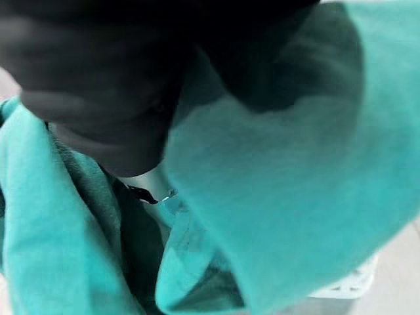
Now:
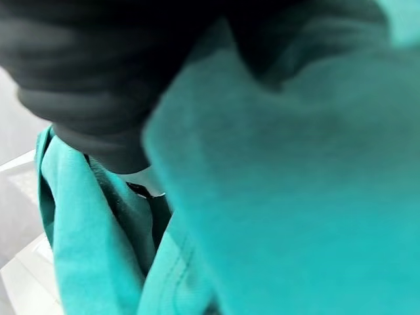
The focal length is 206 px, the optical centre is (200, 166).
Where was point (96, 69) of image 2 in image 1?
on the gripper
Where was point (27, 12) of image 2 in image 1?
on the gripper
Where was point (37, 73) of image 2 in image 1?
on the gripper
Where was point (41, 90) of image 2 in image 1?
on the gripper
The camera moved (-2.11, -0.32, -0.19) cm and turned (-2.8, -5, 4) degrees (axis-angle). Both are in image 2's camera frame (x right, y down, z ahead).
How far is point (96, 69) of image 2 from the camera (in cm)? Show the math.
In image 1: it moves with the camera, so can't triangulate
Depth by eye ≈ 4.8 cm
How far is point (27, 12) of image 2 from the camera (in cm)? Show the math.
In image 1: it moves with the camera, so can't triangulate
Depth by eye ≈ 4.0 cm
